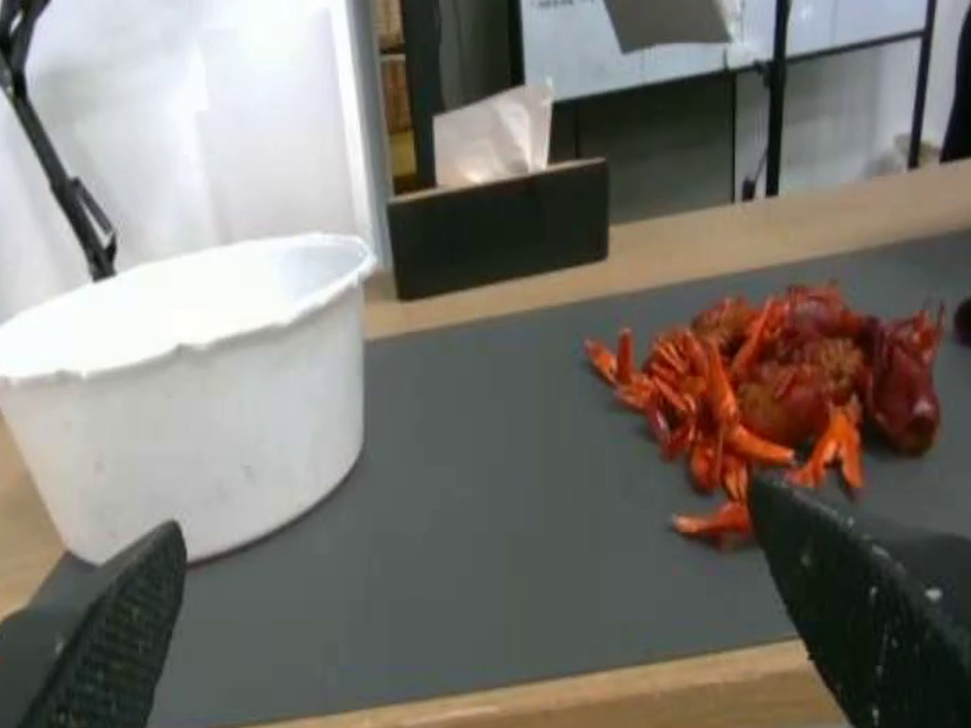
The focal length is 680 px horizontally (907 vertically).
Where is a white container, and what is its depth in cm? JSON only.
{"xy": [185, 389], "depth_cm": 33.6}
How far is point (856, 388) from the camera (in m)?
0.354
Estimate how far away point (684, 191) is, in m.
2.582
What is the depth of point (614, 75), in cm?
216.2
